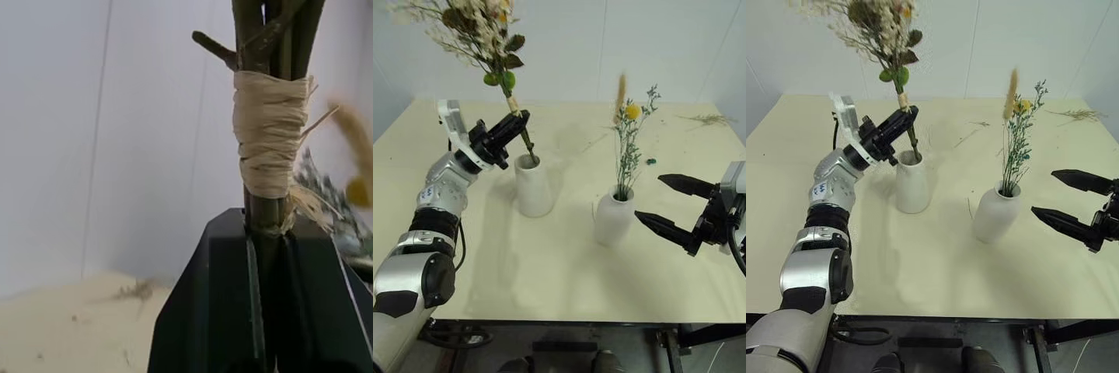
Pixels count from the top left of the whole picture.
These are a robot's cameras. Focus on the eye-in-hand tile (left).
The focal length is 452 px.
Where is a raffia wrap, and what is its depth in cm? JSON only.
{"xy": [272, 136], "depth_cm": 7.6}
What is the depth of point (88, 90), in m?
0.721
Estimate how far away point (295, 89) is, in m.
0.075
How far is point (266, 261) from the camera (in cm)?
8.0
